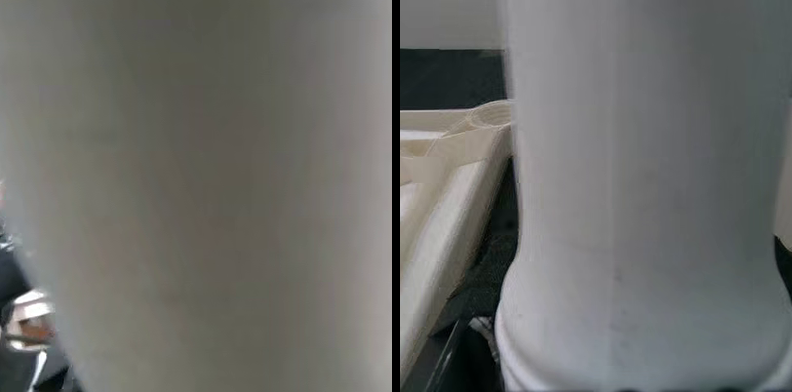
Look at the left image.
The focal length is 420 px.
### Quick one: depth of the surface at (375, 74)? Tell me briefly.
The surface at (375, 74) appears at a camera distance of 4.3 cm.

### Quick one: depth of the surface at (97, 296)? Tell me briefly.
The surface at (97, 296) appears at a camera distance of 5.6 cm.

### Quick one: depth of the tube at (224, 212)? Tell me briefly.
The tube at (224, 212) appears at a camera distance of 4.6 cm.

### Quick one: depth of the surface at (266, 237)? Tell me briefly.
The surface at (266, 237) appears at a camera distance of 4.6 cm.

### Quick one: depth of the surface at (274, 29)? Tell me briefly.
The surface at (274, 29) appears at a camera distance of 4.0 cm.

